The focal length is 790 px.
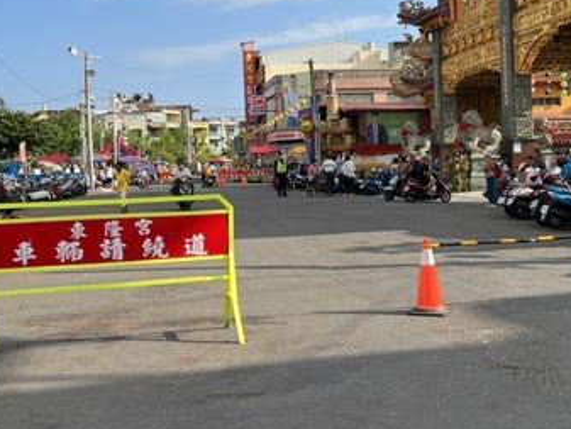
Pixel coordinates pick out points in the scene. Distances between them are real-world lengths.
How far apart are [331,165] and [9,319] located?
2545cm

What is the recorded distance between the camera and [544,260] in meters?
9.90

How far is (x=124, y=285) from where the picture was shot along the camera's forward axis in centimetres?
591

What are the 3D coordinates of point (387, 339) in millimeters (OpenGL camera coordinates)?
(769, -939, -6020)

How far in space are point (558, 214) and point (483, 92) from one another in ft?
60.7

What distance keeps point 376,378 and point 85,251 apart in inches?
98.3

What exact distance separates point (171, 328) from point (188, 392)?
1.94 m

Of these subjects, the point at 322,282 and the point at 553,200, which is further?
the point at 553,200

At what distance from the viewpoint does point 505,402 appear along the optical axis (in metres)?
4.44

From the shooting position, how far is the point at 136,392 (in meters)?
5.03

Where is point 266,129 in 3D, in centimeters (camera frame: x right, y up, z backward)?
(-170, 784, -7305)

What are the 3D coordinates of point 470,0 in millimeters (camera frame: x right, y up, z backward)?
(6601, 7625, -27532)

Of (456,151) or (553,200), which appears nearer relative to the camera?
(553,200)

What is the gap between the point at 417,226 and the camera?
1511 cm

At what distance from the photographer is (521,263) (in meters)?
9.62

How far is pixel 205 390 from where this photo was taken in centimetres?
498

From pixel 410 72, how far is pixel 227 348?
30.1 meters

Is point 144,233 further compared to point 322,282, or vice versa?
point 322,282

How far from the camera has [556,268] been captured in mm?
9184

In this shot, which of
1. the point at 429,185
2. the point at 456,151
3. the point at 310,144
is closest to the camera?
the point at 429,185

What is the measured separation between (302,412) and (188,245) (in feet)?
7.24

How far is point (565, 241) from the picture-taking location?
1204 cm

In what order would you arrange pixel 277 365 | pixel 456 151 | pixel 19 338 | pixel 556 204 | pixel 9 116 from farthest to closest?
pixel 9 116
pixel 456 151
pixel 556 204
pixel 19 338
pixel 277 365
